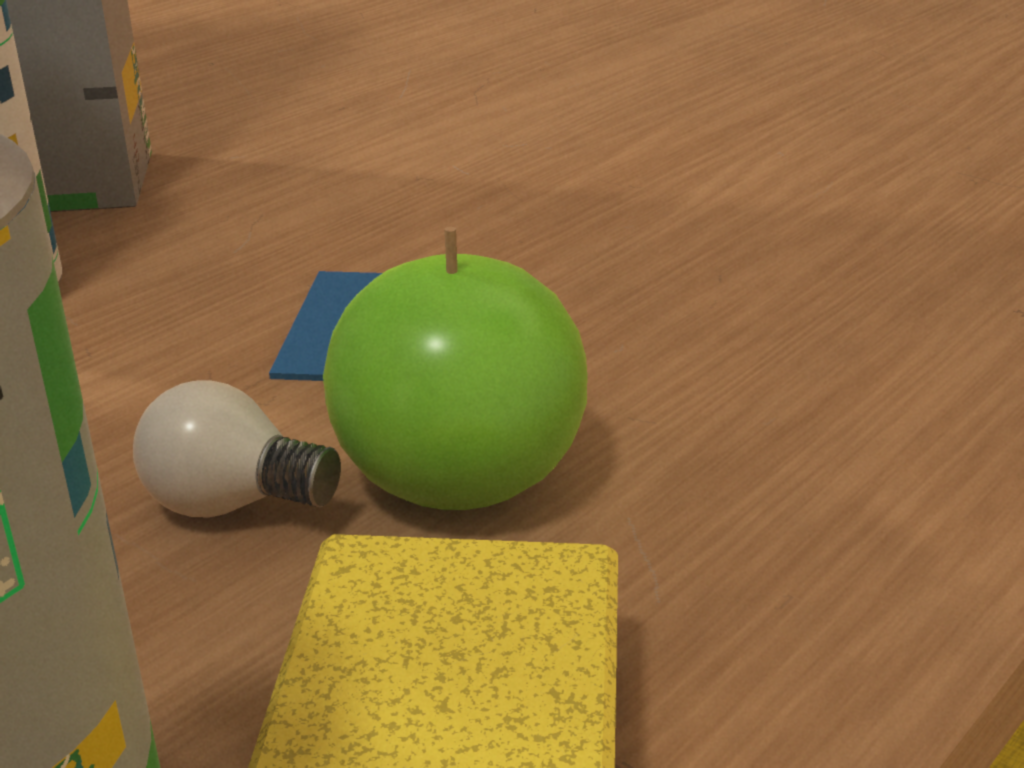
- Say the depth of the spot at pixel <246, 101>. (Unit: centimetres) Leave out the unit.
= 56.0
- Say the depth of the spot at pixel <106, 632>. (Unit: centimetres) Leave out the unit.
= 16.6
- Say the depth of the spot at pixel <127, 63>. (Unit: centimetres) Leave out the unit.
= 46.8
- Say the depth of the bulb at pixel <225, 454>. (Unit: centimetres) Leave out the unit.
= 29.0
- Say the depth of the spot at pixel <530, 278>. (Unit: centimetres) Leave out the unit.
= 29.8
